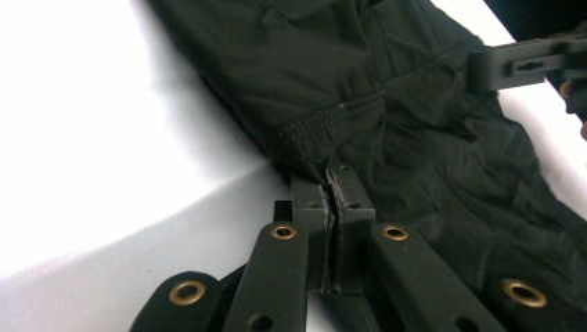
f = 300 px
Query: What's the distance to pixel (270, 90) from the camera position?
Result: about 0.113 metres
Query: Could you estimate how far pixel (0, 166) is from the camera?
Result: about 0.078 metres
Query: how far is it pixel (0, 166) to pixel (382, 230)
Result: about 0.099 metres
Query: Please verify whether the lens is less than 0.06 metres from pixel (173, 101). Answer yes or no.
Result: no
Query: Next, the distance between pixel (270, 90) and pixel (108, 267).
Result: about 0.077 metres
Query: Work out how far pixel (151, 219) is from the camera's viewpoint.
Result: about 0.093 metres
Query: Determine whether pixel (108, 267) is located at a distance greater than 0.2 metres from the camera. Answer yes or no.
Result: no
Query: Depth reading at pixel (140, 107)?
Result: about 0.106 metres
